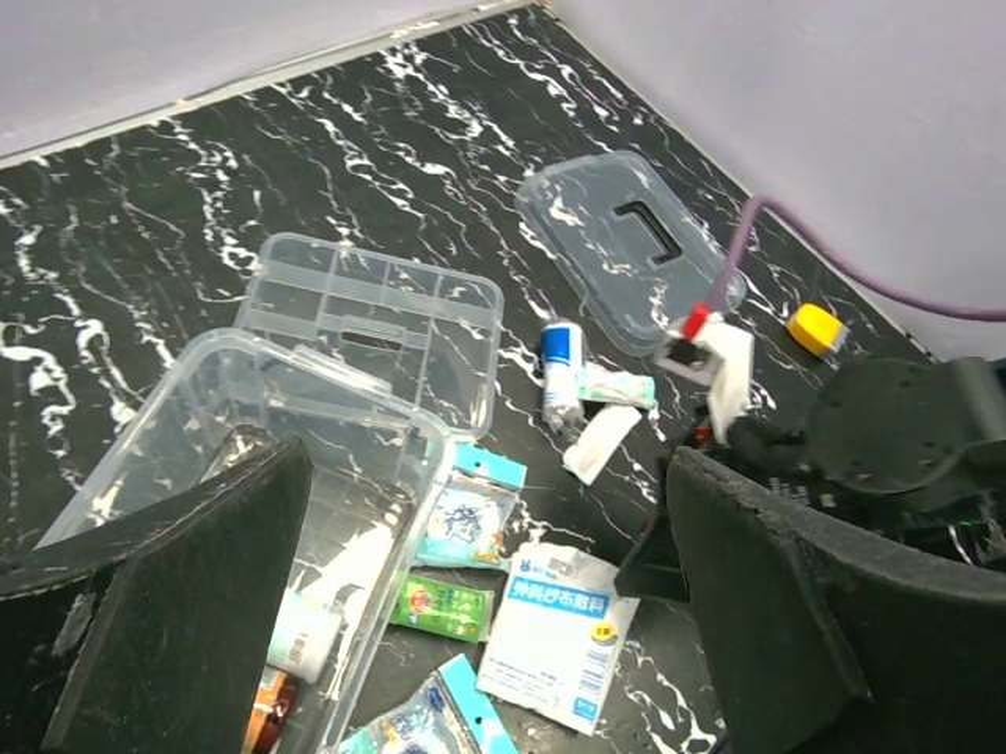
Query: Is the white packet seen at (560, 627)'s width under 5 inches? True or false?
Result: True
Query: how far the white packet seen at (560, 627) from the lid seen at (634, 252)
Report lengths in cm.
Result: 38.2 centimetres
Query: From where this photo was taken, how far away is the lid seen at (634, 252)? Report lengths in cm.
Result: 63.5 centimetres or so.
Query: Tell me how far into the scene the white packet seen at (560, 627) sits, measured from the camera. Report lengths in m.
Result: I'd say 0.424 metres.
